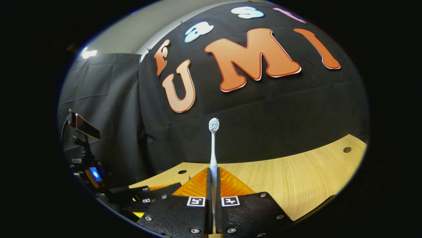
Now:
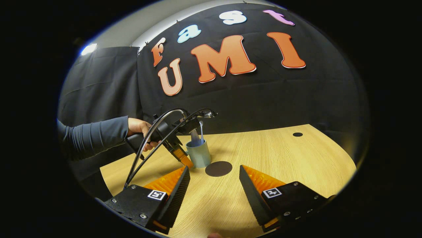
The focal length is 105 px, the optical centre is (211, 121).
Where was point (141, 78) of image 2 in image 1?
[142, 90]
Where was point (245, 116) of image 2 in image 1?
[291, 138]
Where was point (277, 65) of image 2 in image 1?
[319, 65]
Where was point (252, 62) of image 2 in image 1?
[294, 60]
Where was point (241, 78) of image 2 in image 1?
[283, 83]
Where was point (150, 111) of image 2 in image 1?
[155, 132]
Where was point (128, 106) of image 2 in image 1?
[127, 125]
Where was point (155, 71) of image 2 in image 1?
[159, 81]
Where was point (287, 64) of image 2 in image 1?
[328, 65]
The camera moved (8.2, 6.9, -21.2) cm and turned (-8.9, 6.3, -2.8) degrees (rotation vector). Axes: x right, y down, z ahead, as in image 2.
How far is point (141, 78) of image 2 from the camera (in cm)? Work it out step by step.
In image 1: (142, 90)
Lens distortion: too large to triangulate
Depth ≈ 76.6 cm
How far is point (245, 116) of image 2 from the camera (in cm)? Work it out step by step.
In image 1: (291, 138)
Lens distortion: too large to triangulate
Depth ≈ 57.9 cm
